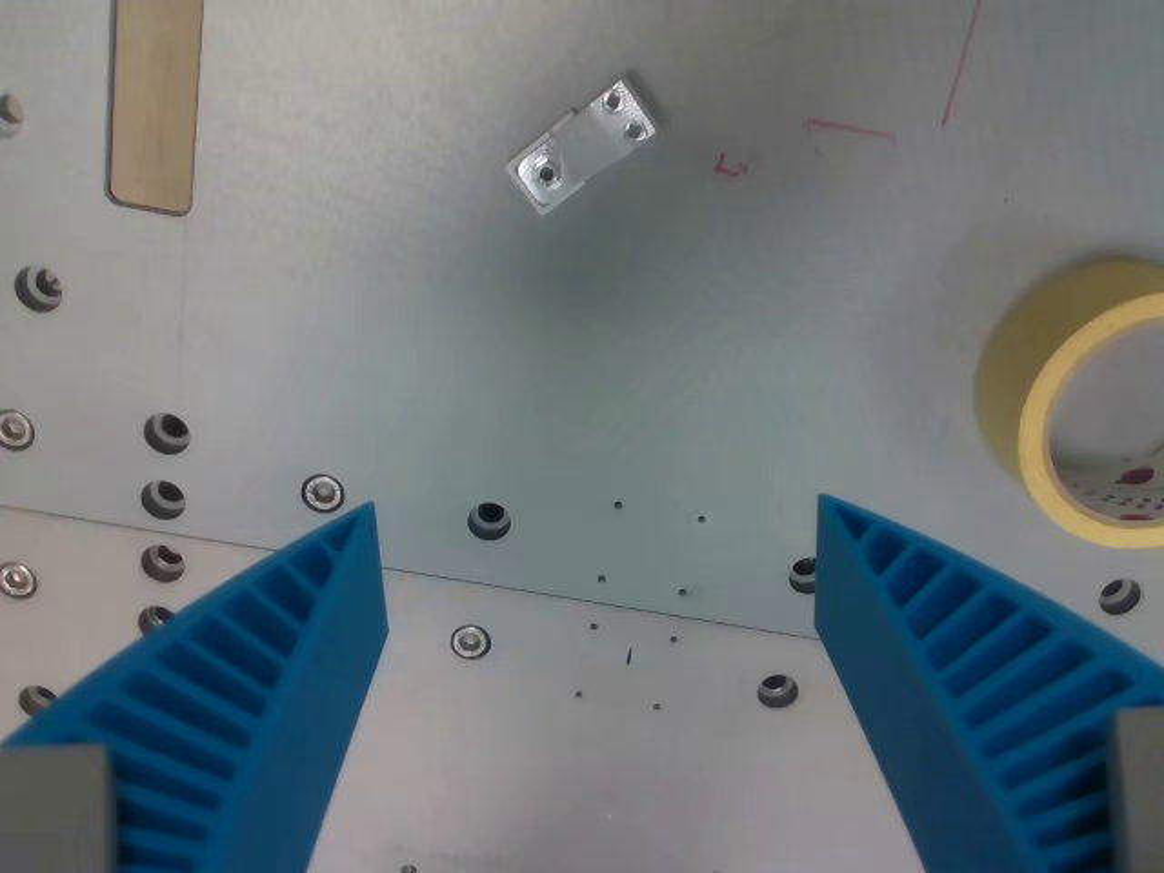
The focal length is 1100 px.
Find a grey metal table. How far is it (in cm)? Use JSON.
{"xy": [601, 328], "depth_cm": 43.6}
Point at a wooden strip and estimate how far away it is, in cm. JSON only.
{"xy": [155, 100], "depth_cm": 40.1}
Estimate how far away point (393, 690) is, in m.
0.501
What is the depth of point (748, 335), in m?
0.437
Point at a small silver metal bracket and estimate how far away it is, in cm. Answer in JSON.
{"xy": [582, 146], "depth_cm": 38.6}
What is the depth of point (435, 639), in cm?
49.1
